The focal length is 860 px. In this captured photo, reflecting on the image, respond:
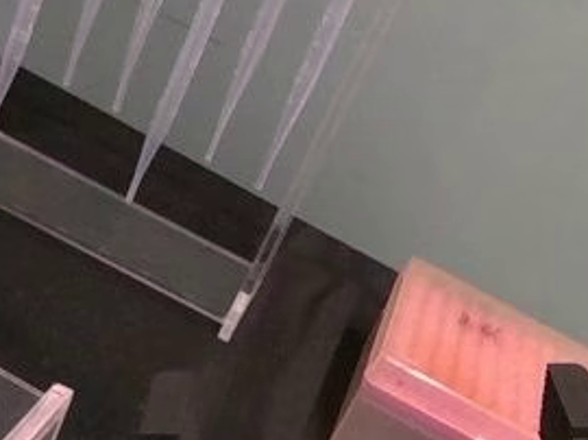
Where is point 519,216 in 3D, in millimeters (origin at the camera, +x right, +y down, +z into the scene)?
(203, -4, 775)

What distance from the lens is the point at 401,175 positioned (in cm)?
78.3

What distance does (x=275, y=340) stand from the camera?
0.385 m

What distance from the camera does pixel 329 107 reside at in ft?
1.163

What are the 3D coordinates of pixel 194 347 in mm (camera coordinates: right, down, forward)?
(-40, 51, 359)

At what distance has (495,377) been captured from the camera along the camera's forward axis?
1.117 ft

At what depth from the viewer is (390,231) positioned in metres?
0.813

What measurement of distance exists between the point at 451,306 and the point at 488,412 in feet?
0.199

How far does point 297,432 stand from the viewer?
34.6 cm

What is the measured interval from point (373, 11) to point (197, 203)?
16.7 cm

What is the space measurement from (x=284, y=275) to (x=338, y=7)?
0.154m

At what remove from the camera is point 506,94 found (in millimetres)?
725

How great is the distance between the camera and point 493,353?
0.353 meters

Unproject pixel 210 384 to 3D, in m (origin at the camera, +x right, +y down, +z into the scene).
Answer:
(-0.033, 0.063, 0.346)

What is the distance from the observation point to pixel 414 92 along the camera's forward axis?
74.1cm
